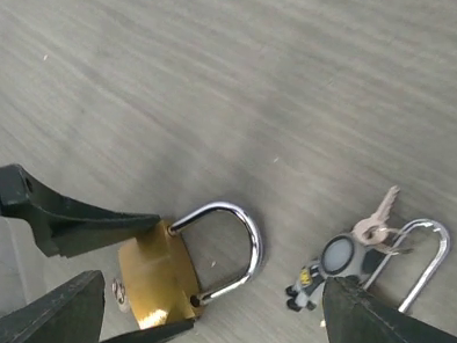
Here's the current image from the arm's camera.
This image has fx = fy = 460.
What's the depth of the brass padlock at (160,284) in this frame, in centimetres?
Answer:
29.3 cm.
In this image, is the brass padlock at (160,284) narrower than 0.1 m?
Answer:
Yes.
